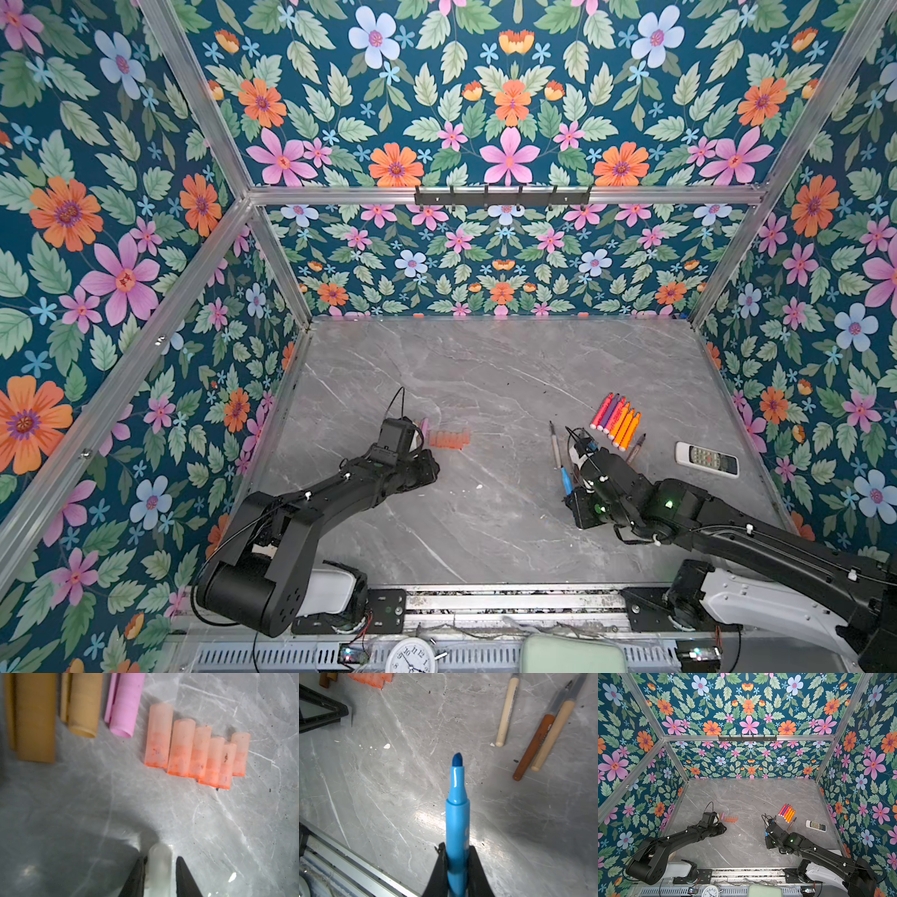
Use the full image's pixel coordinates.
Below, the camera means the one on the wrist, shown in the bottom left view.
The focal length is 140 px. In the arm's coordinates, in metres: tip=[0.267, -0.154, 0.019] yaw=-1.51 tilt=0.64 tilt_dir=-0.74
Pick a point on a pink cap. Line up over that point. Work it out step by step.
Pink cap: at (124, 701)
Going straight down, the gripper lands at: (162, 864)
Error right in the image ≈ -0.026 m
Error up in the image ≈ 0.096 m
Image right, in the arm's axes = (cos(yaw), sin(yaw)) = (cos(-1.51), sin(-1.51)) = (0.061, -0.998)
Image up, in the arm's axes = (-sin(yaw), cos(yaw)) = (0.998, 0.061)
Move = error right × image right + error up × image up = -0.026 × (0.061, -0.998) + 0.096 × (0.998, 0.061) = (0.094, 0.032) m
Goal = tip + move = (0.267, -0.154) + (0.094, 0.032) = (0.361, -0.122) m
Distance to move = √(0.094² + 0.032²) = 0.099 m
Already lined up (within 0.02 m)? 0.099 ≥ 0.02, so no
